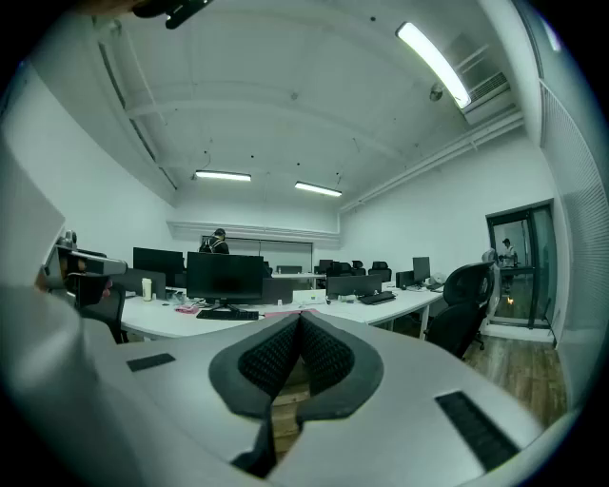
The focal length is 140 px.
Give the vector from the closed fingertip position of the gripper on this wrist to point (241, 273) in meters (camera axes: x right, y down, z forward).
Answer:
(-0.485, 0.211, 0.971)

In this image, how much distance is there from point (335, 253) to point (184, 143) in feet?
16.972

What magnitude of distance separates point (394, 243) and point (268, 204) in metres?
3.557

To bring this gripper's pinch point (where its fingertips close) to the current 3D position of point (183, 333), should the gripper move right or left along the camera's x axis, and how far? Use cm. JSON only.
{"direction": "left", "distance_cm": 63.7}

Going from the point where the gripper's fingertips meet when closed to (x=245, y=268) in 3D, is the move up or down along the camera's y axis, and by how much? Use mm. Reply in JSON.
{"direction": "down", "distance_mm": 174}

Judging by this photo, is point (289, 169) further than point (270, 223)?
No

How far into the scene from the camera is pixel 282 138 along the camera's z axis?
2.412m

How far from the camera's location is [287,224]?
4331 mm

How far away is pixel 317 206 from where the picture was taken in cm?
469.1

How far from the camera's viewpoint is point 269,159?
2955 mm

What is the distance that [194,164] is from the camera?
257.9cm

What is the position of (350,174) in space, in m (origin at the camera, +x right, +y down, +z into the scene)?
(1.235, -1.709, 3.425)

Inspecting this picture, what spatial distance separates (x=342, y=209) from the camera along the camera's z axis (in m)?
4.424

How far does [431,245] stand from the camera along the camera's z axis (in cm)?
211.3

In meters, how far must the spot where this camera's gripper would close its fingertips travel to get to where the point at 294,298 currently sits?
1.549

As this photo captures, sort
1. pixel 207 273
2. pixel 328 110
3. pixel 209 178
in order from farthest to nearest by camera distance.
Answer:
1. pixel 209 178
2. pixel 328 110
3. pixel 207 273

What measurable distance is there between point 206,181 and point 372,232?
15.749 ft

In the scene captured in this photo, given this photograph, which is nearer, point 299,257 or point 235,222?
point 235,222

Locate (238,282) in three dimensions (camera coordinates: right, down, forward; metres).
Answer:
(-0.514, 0.332, 1.064)

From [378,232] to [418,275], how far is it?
170.2 centimetres

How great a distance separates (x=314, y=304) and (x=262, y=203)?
11.836 feet

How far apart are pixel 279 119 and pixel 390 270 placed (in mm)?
3593

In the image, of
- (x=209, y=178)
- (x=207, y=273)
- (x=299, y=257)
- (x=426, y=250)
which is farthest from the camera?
(x=299, y=257)

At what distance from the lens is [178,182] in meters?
3.347

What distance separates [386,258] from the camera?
304.4cm

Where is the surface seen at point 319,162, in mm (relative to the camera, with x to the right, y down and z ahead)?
(377, -1813, 3069)
